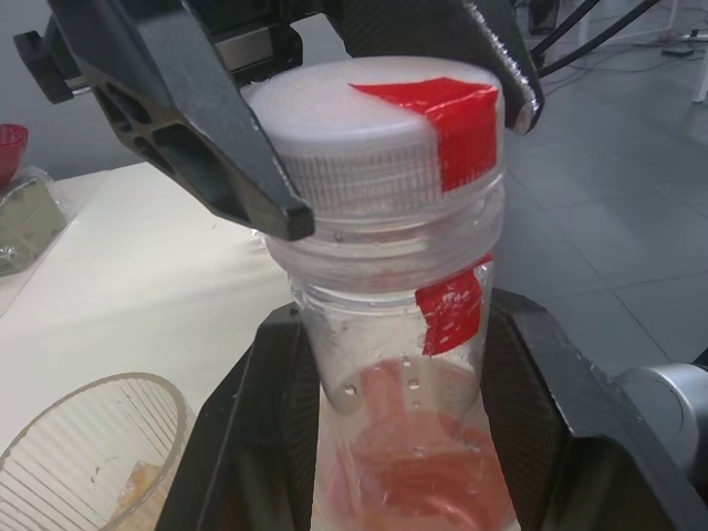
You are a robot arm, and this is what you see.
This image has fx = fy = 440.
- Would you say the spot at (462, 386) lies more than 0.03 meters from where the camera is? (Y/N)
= Y
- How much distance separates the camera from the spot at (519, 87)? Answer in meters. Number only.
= 0.061
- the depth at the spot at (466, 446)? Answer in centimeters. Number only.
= 8.3
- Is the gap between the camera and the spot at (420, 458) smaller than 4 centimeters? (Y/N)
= N
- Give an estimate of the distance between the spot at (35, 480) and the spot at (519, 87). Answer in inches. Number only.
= 7.9
